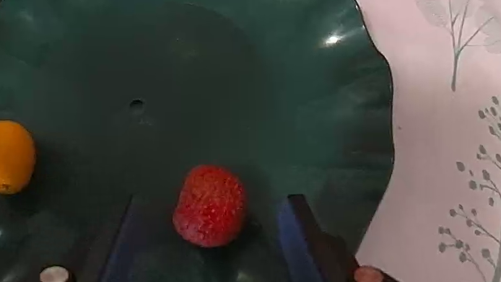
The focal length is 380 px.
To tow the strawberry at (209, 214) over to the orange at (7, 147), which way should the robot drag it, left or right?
Left.
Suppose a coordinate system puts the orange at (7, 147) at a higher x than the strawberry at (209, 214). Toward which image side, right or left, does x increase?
Left.
